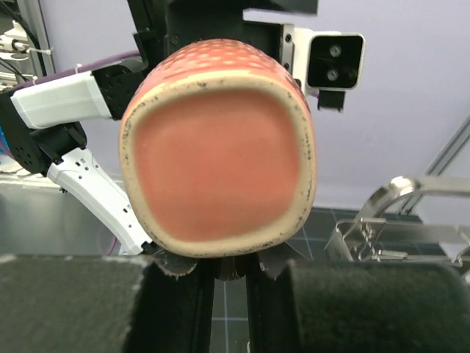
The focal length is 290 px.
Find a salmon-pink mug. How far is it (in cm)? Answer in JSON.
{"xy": [217, 156], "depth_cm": 7.1}
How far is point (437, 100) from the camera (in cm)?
70.6
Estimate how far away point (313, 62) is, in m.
0.239
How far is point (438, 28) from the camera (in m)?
0.601
